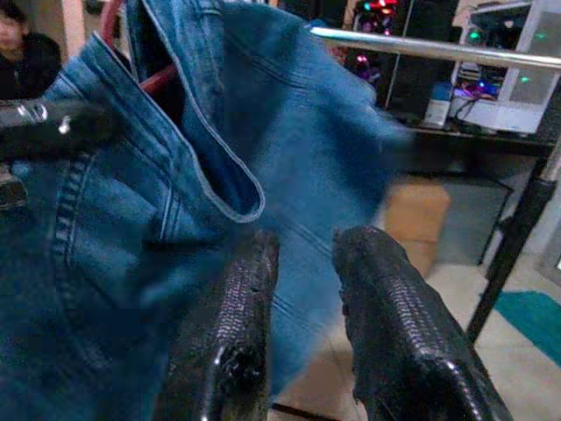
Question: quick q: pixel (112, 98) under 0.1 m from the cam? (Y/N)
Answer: N.

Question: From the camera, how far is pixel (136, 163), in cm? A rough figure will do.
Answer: Around 21 cm.

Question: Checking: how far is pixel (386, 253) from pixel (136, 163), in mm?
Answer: Around 178 mm.

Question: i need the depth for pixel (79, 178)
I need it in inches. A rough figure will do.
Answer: Around 8 in.

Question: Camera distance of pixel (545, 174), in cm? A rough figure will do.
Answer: Around 60 cm.

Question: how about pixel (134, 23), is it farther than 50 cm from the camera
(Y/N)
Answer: N.

